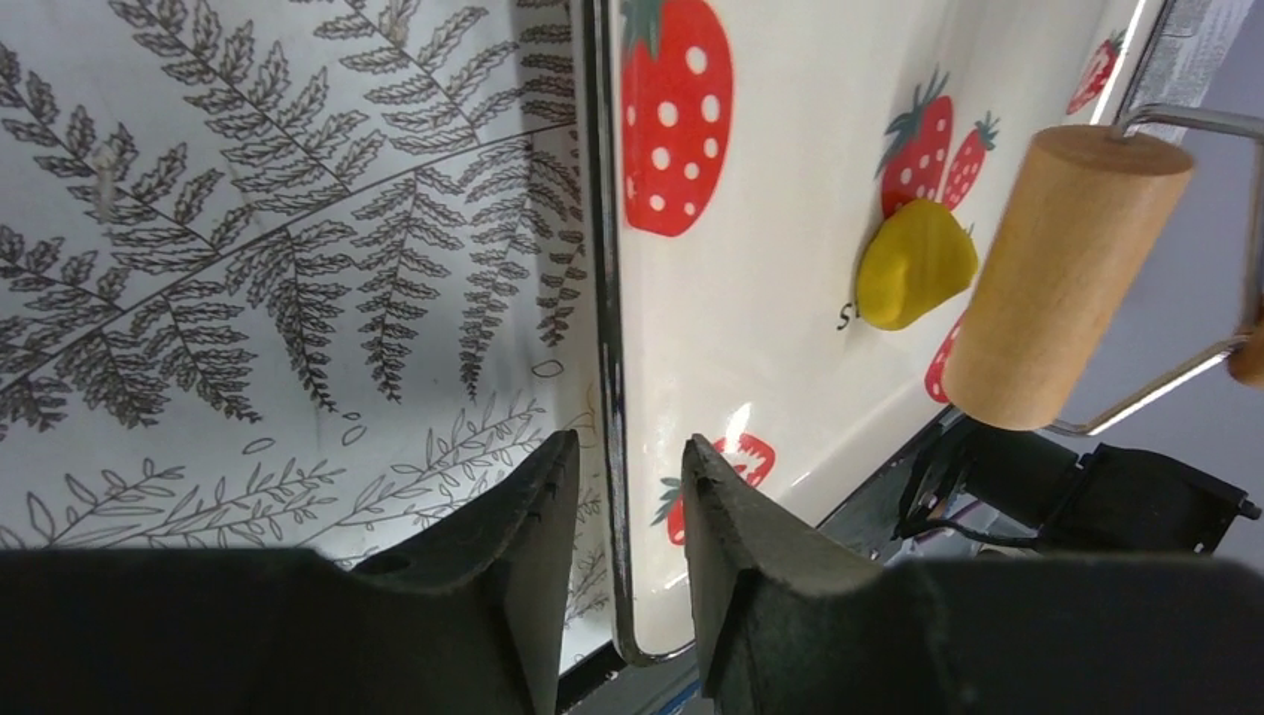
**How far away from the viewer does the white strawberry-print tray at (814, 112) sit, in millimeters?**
174mm

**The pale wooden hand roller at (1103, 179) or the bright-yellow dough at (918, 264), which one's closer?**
the pale wooden hand roller

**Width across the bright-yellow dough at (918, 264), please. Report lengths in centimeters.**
4.7cm

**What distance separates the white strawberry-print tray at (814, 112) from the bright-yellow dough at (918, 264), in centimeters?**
8.3cm

